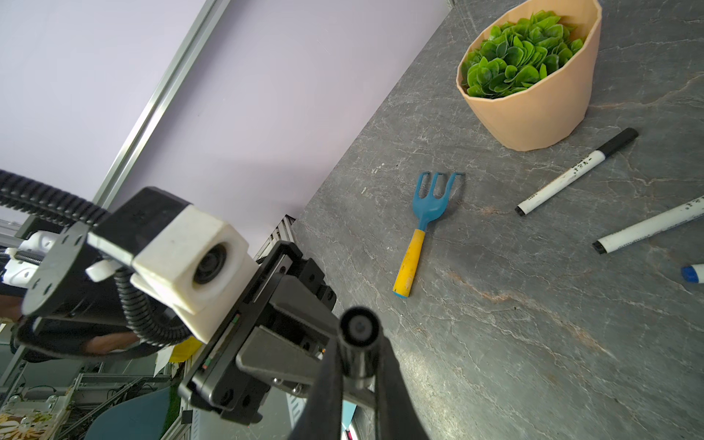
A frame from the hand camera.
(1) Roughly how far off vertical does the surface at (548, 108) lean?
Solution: about 8°
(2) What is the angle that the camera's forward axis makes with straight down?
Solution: about 51°
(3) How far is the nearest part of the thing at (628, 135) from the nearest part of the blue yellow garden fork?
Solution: about 0.091 m
